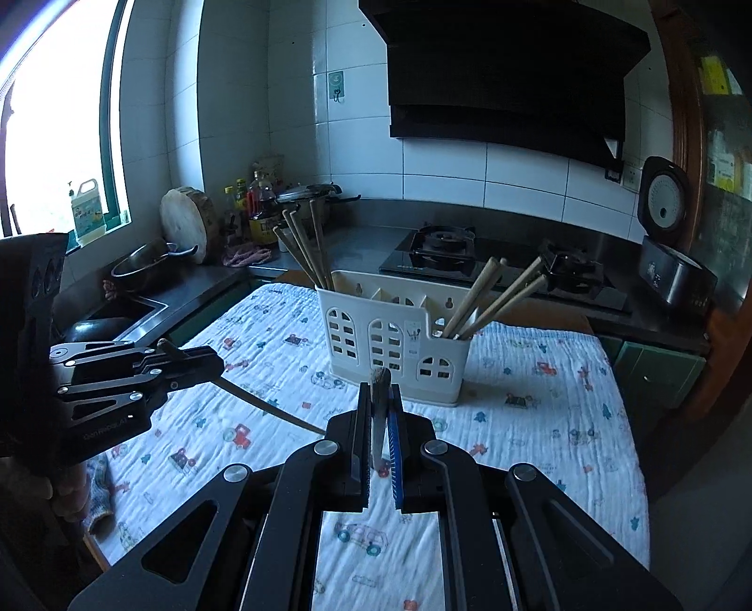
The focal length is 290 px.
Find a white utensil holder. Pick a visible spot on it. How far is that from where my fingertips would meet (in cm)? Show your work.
Where the fingertips would meet: pixel (377, 400), depth ≈ 12.9 cm
White utensil holder: pixel (382, 321), depth ≈ 33.1 cm
Ahead = object depth − fingertip depth = 33.1 − 12.9 = 20.2 cm
Right of the fingertips ≈ 0.8 cm
Down from the fingertips ≈ -3.5 cm
Distance = √(ahead² + right² + down²) = √(20.2² + 0.8² + (-3.5)²) = 20.5 cm
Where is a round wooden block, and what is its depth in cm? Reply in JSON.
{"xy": [186, 208], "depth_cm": 78.3}
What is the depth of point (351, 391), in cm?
39.9
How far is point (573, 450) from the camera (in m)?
0.278
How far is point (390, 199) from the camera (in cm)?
112.8
